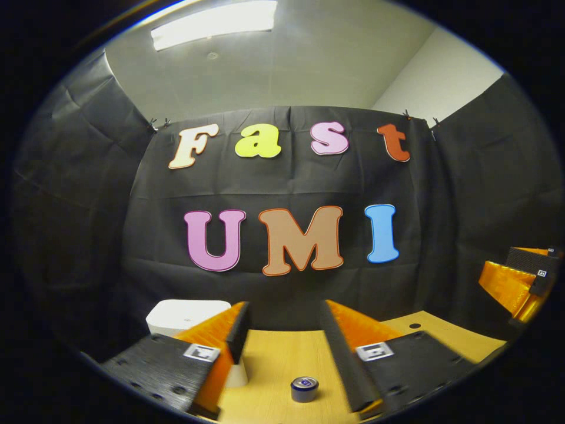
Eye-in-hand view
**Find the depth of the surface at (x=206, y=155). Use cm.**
It's about 85.8 cm away.

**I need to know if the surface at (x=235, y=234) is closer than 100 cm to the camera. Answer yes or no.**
Yes

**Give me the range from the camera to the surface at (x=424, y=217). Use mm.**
Estimated at 619 mm.

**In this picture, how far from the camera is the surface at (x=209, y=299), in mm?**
The depth is 698 mm.

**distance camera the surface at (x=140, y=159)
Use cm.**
That's 84.1 cm.

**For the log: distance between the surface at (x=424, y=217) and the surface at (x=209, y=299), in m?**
approx 1.019 m

